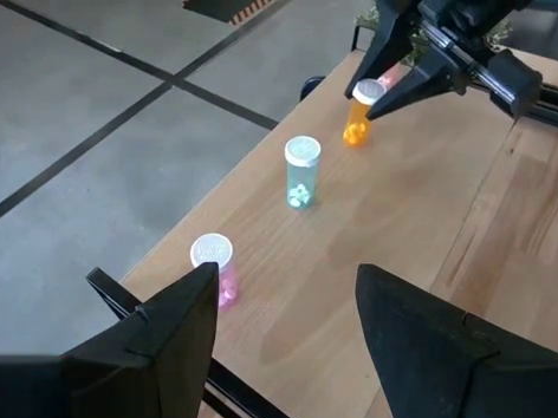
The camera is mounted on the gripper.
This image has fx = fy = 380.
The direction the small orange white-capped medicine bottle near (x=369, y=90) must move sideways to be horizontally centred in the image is left.
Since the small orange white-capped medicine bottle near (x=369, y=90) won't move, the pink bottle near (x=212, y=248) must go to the right in the image to meet it.
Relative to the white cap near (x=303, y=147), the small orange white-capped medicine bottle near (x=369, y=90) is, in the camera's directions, 0.062 metres right, 0.057 metres up and 0.042 metres forward.
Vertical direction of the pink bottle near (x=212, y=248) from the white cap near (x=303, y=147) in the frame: down
